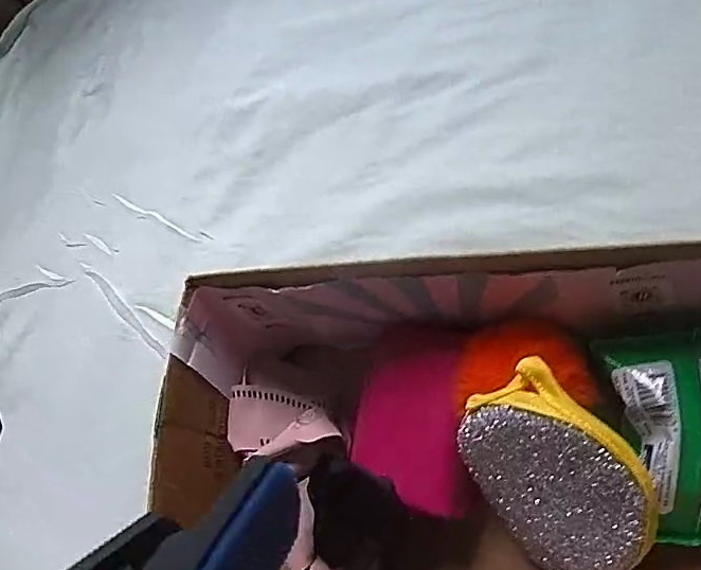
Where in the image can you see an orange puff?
[522, 353]

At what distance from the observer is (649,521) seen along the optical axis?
238 millimetres

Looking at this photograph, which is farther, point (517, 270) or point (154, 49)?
point (154, 49)

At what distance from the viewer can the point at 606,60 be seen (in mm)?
412

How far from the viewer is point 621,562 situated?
0.825 feet

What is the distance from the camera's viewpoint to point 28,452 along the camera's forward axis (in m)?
0.552

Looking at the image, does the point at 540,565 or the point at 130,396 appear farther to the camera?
the point at 130,396

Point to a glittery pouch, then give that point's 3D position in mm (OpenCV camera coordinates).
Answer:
[559, 496], at (87, 92, 260)

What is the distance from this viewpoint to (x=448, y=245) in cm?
41.3

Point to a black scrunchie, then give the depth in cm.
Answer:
(364, 521), 31.3 cm

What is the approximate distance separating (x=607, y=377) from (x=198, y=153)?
0.422 m

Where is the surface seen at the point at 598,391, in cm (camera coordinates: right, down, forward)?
(11.5, 5.1, 28.8)

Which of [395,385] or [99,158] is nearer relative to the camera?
[395,385]

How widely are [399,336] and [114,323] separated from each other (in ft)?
0.992

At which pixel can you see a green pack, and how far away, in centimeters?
[680,422], 25.8 centimeters

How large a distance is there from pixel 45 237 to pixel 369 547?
528 millimetres

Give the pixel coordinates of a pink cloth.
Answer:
(405, 427)

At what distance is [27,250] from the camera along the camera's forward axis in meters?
0.681

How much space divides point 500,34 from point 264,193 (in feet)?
0.725

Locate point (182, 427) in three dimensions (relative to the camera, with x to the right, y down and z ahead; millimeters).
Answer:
(-99, 79, 359)

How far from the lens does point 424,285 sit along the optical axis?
320mm

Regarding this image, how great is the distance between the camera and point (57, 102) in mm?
791
